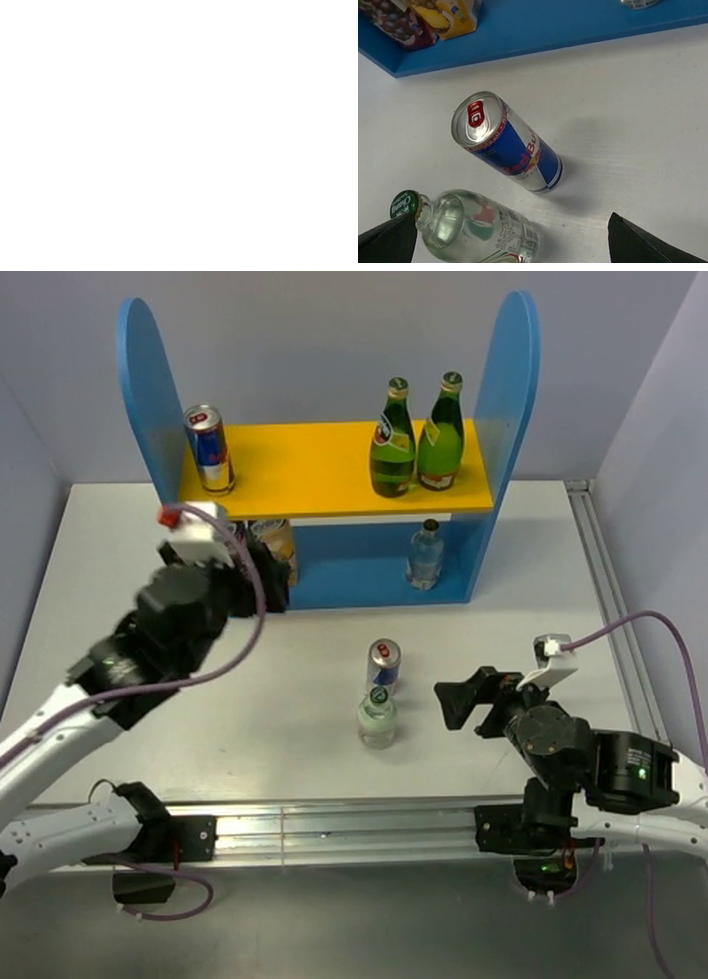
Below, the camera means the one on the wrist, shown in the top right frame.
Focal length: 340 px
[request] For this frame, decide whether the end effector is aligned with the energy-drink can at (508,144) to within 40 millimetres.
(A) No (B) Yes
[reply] (A) No
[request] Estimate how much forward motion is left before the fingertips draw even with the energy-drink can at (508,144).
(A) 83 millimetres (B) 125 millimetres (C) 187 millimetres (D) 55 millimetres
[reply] (B) 125 millimetres
